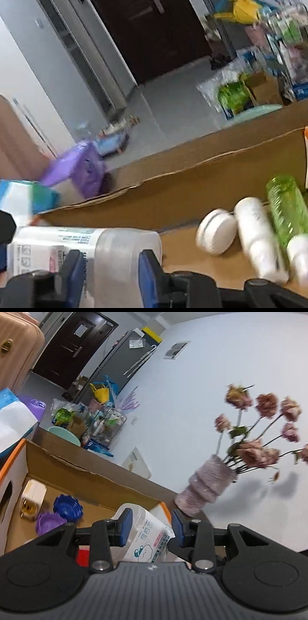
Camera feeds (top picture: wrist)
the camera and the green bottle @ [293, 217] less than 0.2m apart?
no
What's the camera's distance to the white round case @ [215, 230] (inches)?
11.8in
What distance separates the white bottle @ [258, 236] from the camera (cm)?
27.6cm
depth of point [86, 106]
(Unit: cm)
342.3cm
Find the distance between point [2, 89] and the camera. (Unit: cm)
273.9cm
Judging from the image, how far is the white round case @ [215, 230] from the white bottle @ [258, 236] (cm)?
4.0cm
